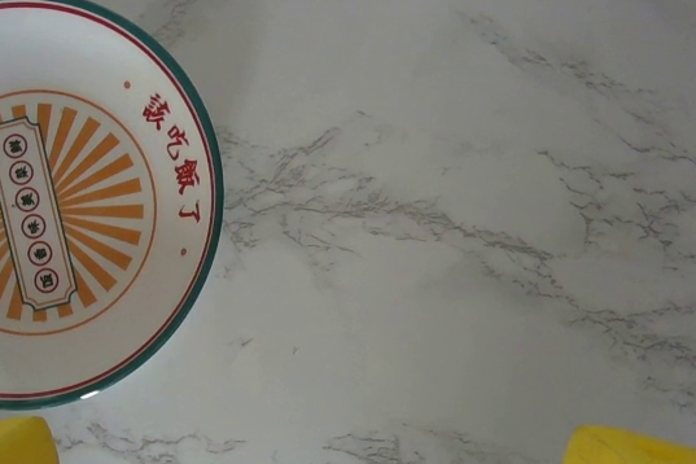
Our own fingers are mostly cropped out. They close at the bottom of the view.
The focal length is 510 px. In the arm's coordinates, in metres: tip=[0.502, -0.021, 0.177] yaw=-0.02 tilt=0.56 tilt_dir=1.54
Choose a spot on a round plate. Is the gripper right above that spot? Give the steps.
Round plate: at (56, 195)
Where the gripper would land: (307, 365)
Offset right in the image ≈ -0.130 m
Offset up in the image ≈ 0.085 m
Image right, in the arm's axes = (cos(yaw), sin(yaw)) = (cos(-0.02), sin(-0.02)) = (1.000, -0.020)
Image up, in the arm's axes = (-sin(yaw), cos(yaw)) = (0.020, 1.000)
Move = offset right × image right + offset up × image up = -0.130 × (1.000, -0.020) + 0.085 × (0.020, 1.000) = (-0.128, 0.088) m
Target = tip + move = (0.502, -0.021) + (-0.128, 0.088) = (0.374, 0.067) m
Length of the move = √((-0.128)² + 0.088²) = 0.155 m
Lined up (within 0.02 m)? 0.155 ≥ 0.02, so no
